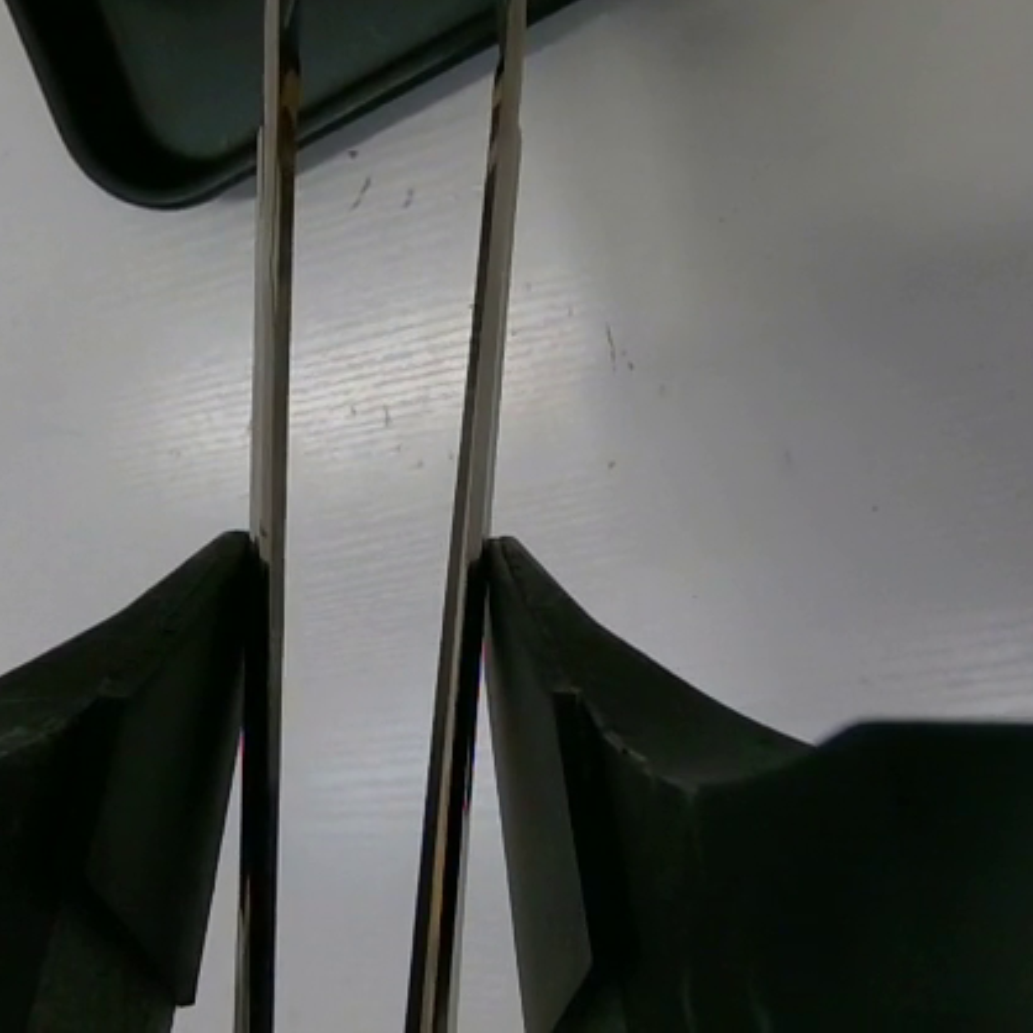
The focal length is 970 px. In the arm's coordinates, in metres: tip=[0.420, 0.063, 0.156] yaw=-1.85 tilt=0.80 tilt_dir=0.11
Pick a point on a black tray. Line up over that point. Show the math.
Black tray: pixel (139, 25)
Spot straight below the gripper: (562, 435)
Offset right in the picture ≈ -0.133 m
Offset up in the picture ≈ 0.121 m
Picture right, in the arm's axes = (cos(yaw), sin(yaw)) = (cos(-1.85), sin(-1.85)) = (-0.276, -0.961)
Picture up, in the arm's axes = (-sin(yaw), cos(yaw)) = (0.961, -0.276)
Move = offset right × picture right + offset up × picture up = -0.133 × (-0.276, -0.961) + 0.121 × (0.961, -0.276) = (0.153, 0.094) m
Target = tip + move = (0.420, 0.063) + (0.153, 0.094) = (0.573, 0.157) m
Length of the move = √(0.153² + 0.094²) = 0.180 m
Lined up before moving (within 0.02 m)? 0.180 ≥ 0.02, so no
